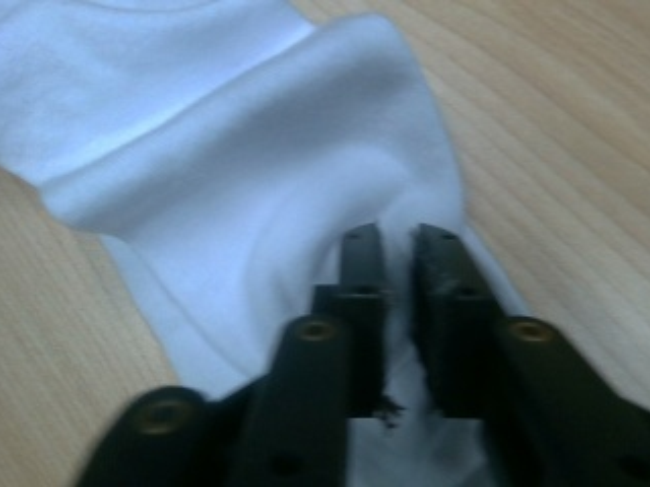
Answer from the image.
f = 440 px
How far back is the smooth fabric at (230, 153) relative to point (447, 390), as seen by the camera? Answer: About 1.2 inches.
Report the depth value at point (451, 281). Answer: About 3.1 inches.
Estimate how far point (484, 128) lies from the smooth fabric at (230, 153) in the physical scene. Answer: About 2.8 inches.
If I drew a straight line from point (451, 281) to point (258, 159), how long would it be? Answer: About 2.2 inches.
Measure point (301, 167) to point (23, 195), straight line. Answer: About 3.2 inches.
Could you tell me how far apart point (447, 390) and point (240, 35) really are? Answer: About 4.0 inches.
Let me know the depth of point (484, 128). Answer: About 4.9 inches.
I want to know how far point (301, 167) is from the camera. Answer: About 4.4 inches.
